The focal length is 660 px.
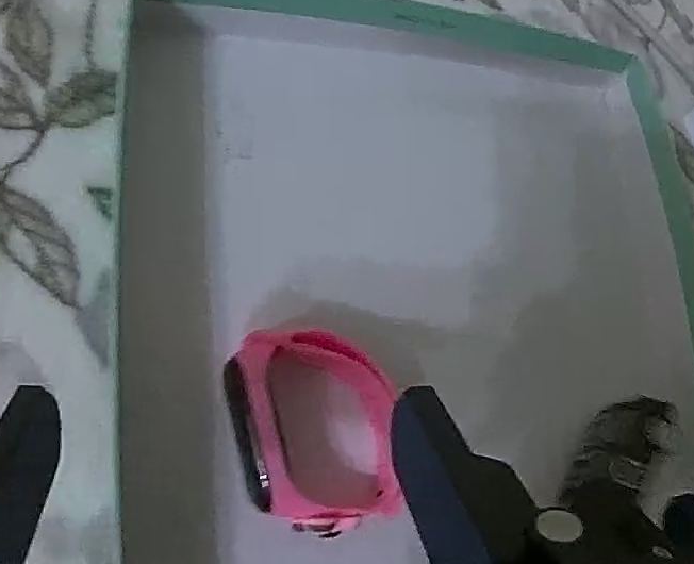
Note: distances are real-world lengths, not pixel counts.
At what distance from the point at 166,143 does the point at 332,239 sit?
0.209 feet

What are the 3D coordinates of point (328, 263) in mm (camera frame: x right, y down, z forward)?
(-6, -6, 215)

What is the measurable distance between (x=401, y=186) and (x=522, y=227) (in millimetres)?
53

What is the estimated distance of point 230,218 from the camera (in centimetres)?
20.7

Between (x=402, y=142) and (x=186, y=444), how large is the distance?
133mm

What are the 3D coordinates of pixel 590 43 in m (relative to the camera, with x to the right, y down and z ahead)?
(0.111, -0.101, 0.262)

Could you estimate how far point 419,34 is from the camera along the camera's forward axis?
0.244m

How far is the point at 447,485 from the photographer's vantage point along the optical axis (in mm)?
93

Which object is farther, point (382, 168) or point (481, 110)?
point (481, 110)

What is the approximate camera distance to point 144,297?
189mm

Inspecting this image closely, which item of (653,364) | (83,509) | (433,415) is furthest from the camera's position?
(653,364)

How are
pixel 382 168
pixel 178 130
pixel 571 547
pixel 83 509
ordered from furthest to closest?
pixel 382 168 > pixel 178 130 > pixel 83 509 > pixel 571 547

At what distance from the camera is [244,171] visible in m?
0.213

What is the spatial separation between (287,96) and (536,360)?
13.2cm

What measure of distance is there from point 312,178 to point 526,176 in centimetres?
9.4

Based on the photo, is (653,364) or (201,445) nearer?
(201,445)

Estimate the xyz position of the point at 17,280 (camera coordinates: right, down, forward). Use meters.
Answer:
(-0.098, 0.001, 0.178)

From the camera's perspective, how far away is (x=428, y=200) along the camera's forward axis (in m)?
0.237

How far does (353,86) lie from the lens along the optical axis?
9.46 inches

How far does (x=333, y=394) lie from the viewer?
0.202m

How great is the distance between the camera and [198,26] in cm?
21.8

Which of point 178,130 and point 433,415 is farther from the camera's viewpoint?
point 178,130

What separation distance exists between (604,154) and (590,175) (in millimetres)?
18
